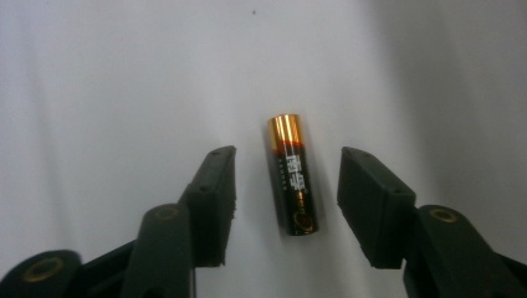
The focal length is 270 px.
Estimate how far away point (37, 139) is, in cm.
11.9
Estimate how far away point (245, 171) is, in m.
0.120
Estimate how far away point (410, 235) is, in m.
0.068
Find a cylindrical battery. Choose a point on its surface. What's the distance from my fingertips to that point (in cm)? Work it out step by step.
Where the fingertips would meet: pixel (284, 164), depth ≈ 11.2 cm
Cylindrical battery: pixel (293, 191), depth ≈ 10.6 cm
Ahead = object depth − fingertip depth = 10.6 − 11.2 = -0.6 cm
Right of the fingertips ≈ 0.3 cm
Down from the fingertips ≈ 1.0 cm
Total distance = √(ahead² + right² + down²) = √((-0.6)² + 0.3² + 1.0²) = 1.2 cm
